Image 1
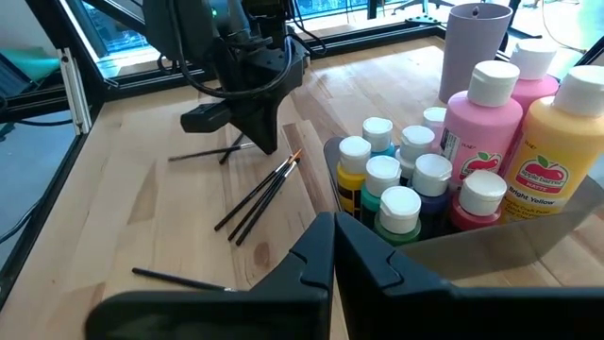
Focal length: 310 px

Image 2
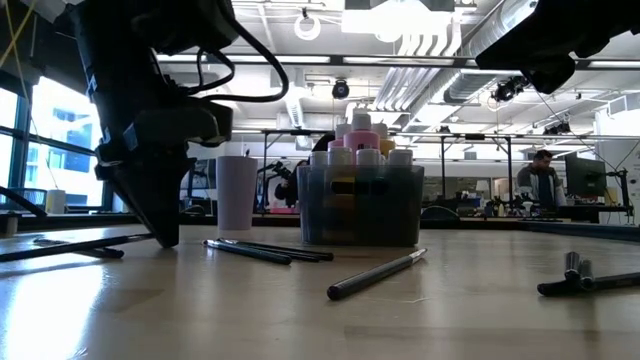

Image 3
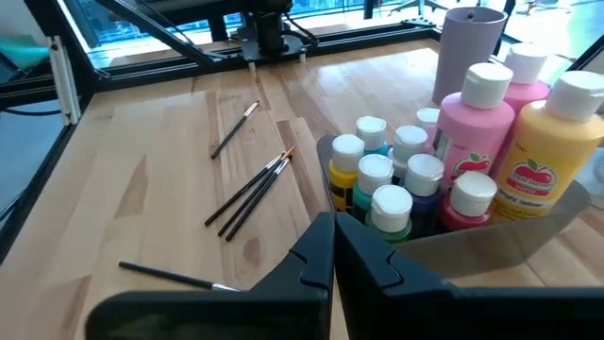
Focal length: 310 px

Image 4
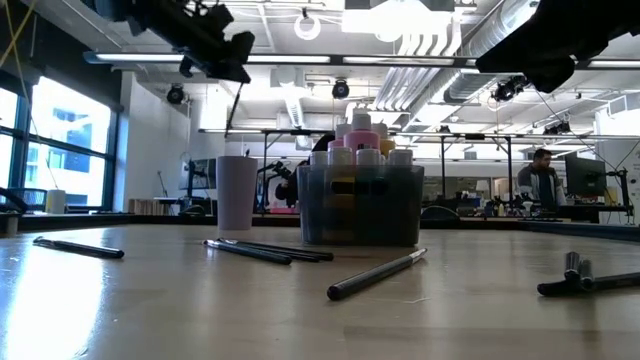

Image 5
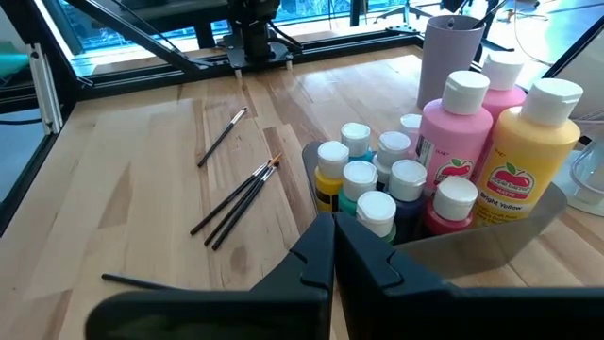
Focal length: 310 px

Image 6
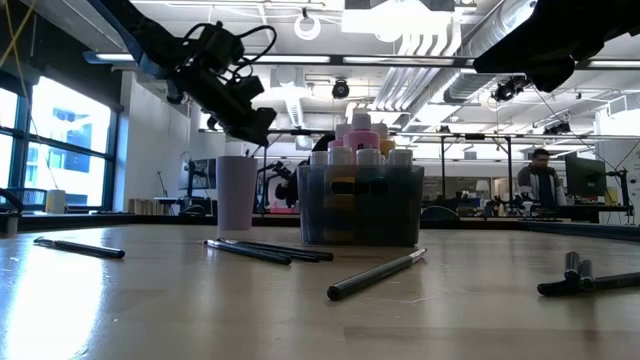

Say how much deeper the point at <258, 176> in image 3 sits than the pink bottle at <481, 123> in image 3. By about 17.1 cm.
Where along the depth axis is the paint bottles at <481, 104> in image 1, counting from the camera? I'd say 21.4 cm.
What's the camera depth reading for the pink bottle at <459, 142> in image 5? Maybe 22.3 cm.
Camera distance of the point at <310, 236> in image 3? Roughly 8.1 cm.
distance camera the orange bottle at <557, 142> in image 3 Estimated at 19.9 cm.
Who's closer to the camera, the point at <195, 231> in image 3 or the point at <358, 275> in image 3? Going with the point at <358, 275> in image 3.
